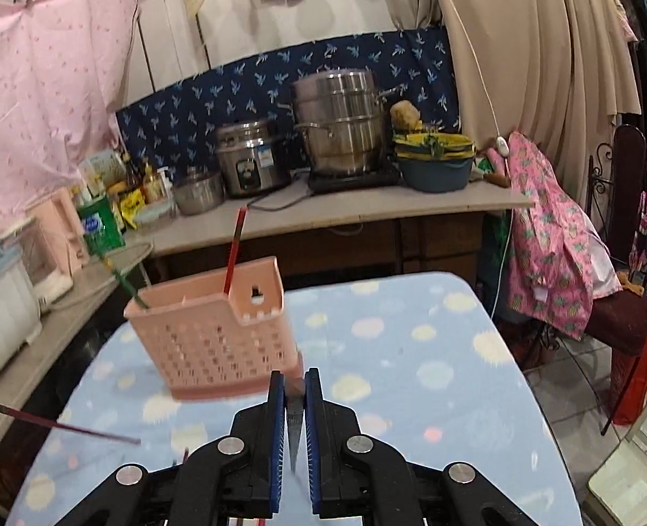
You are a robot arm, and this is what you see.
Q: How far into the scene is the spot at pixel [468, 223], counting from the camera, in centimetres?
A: Approximately 90.6 centimetres
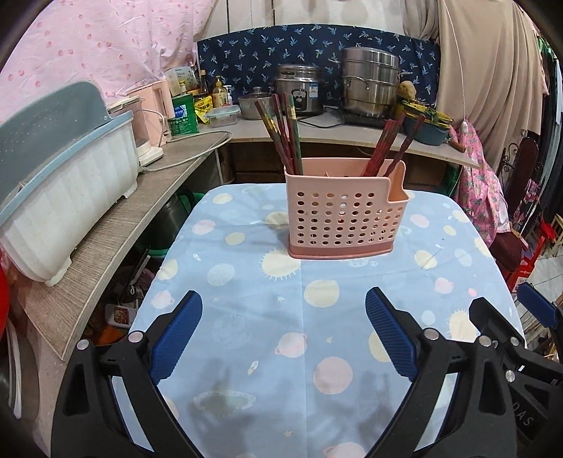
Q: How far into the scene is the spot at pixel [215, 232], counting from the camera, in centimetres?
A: Approximately 40.3 centimetres
